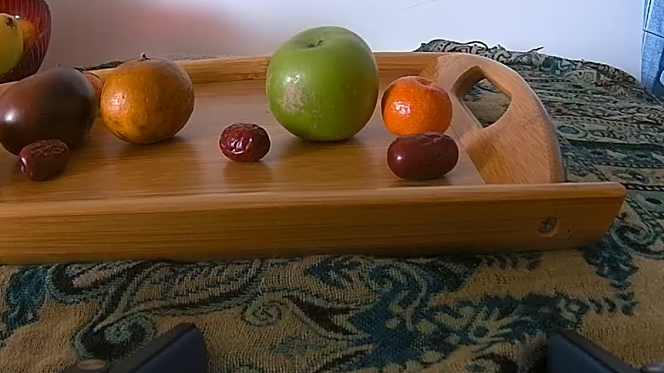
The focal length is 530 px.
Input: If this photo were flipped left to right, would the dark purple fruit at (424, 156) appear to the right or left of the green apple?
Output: Left
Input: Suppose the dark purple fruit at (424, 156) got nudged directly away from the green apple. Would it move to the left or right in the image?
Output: Right
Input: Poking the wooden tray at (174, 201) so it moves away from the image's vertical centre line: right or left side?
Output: Right
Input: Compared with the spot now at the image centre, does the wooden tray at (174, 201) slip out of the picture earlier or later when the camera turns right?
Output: Earlier
